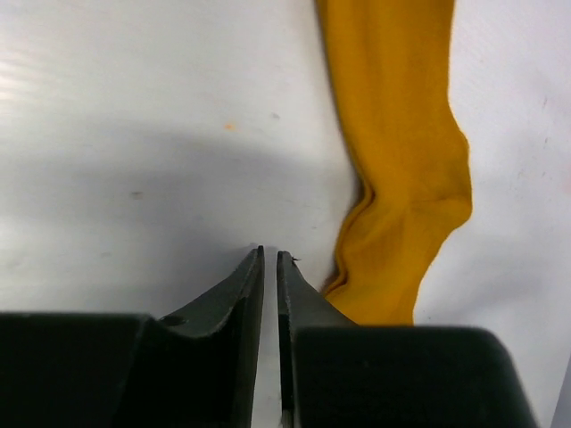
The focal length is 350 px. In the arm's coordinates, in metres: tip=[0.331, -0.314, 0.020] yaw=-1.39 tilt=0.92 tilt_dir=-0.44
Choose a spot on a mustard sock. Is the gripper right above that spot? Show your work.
Mustard sock: at (387, 48)
Going straight down, the gripper lands at: (260, 253)
Error right in the image ≈ 0.065 m
Error up in the image ≈ 0.095 m
Image right, in the arm's axes = (cos(yaw), sin(yaw)) = (cos(-1.39), sin(-1.39)) = (0.180, -0.984)
Image up, in the arm's axes = (-sin(yaw), cos(yaw)) = (0.984, 0.180)
Move = error right × image right + error up × image up = 0.065 × (0.180, -0.984) + 0.095 × (0.984, 0.180) = (0.105, -0.047) m
New position = tip + move = (0.331, -0.314) + (0.105, -0.047) = (0.436, -0.361) m
Length of the move = √(0.105² + (-0.047)²) = 0.115 m
Lined up (within 0.02 m)? 0.115 ≥ 0.02, so no
